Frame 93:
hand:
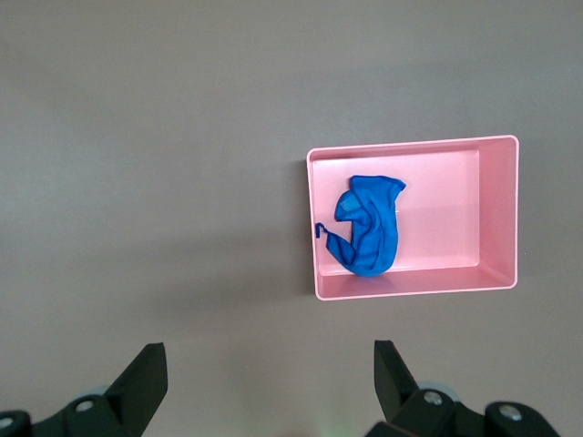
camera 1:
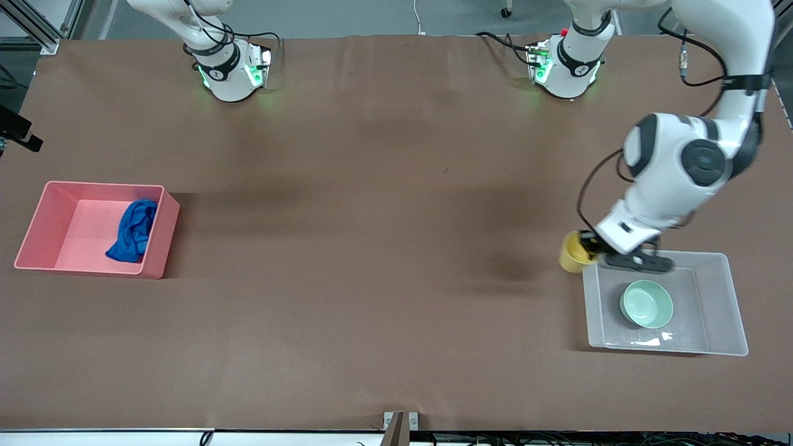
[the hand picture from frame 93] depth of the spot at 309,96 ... 0.617 m
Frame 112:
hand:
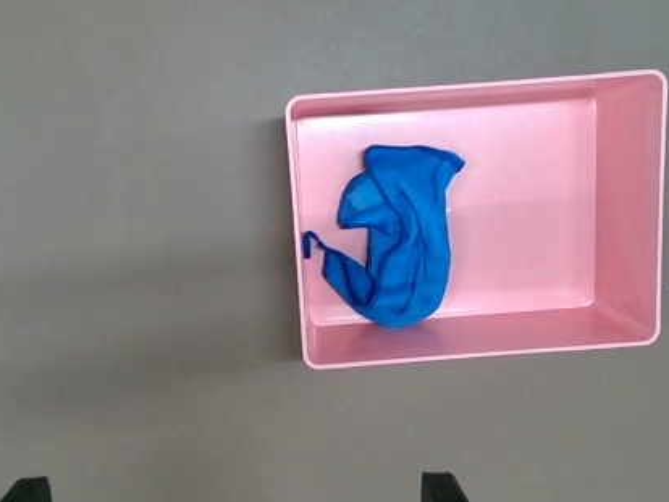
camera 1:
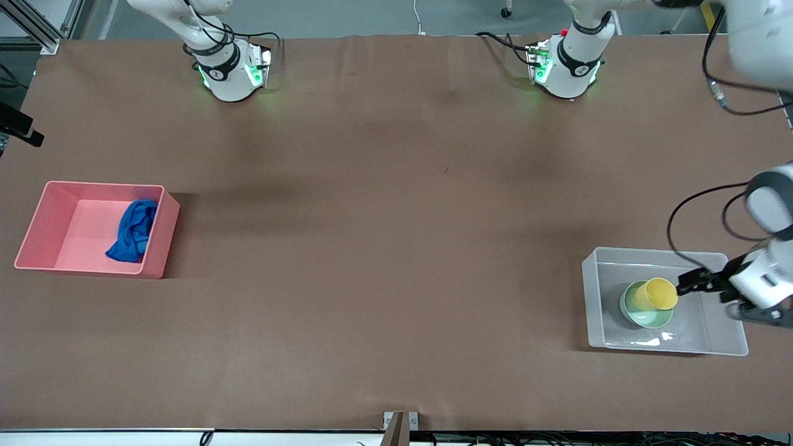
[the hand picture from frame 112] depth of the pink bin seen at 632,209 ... 0.602 m
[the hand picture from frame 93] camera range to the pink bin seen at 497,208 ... 0.583 m
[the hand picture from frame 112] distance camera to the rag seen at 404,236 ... 0.616 m
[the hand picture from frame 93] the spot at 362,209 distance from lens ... 0.618 m
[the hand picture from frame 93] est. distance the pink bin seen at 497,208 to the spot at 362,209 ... 0.223 m
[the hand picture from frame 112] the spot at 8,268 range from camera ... 0.621 m
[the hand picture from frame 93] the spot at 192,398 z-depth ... 0.704 m
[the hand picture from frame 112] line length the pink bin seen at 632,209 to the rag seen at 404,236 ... 0.209 m
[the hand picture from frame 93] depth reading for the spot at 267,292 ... 0.669 m
